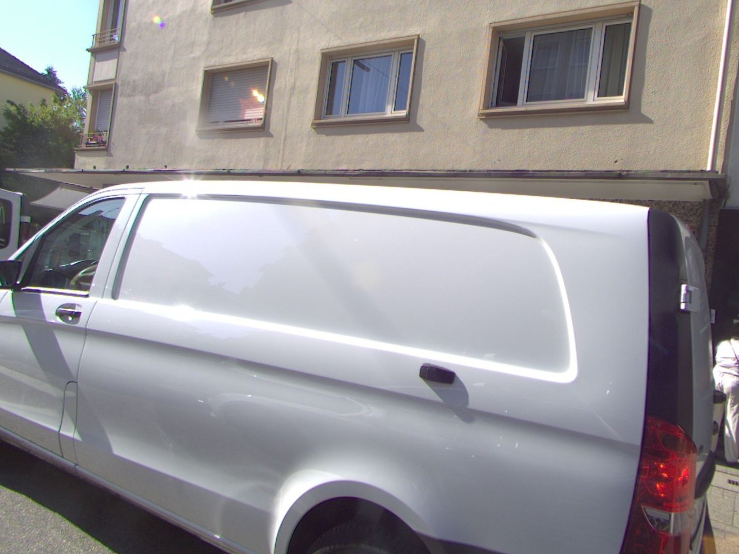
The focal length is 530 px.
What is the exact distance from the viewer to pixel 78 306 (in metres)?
3.03

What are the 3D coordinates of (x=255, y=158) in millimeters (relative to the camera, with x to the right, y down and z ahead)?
(-2384, -2431, 11719)

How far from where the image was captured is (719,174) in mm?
5450

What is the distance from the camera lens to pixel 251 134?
467 inches

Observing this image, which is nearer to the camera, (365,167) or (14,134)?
(365,167)

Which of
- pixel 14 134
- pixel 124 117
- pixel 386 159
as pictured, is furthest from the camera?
pixel 14 134

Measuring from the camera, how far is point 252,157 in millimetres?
11798

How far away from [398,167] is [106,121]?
10540 millimetres

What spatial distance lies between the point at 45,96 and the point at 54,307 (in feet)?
162

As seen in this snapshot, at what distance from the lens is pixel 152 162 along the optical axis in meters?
14.0

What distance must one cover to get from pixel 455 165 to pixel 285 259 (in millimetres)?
6804

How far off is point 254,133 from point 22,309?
9.01 metres

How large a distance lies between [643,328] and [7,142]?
4391 centimetres

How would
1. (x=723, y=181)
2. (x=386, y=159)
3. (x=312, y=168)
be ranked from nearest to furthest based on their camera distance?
(x=723, y=181), (x=386, y=159), (x=312, y=168)

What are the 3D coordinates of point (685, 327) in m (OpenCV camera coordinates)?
(0.89, 0.14, 1.42)

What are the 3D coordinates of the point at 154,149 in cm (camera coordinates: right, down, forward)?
(-529, -304, 1401)

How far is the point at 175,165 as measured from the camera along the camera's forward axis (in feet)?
44.1

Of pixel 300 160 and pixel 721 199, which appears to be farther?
pixel 300 160

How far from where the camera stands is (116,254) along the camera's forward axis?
3000mm

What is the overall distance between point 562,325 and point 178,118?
13530mm

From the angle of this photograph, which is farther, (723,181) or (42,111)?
(42,111)

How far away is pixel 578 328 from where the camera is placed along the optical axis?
1.43 meters

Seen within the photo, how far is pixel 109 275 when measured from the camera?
297cm
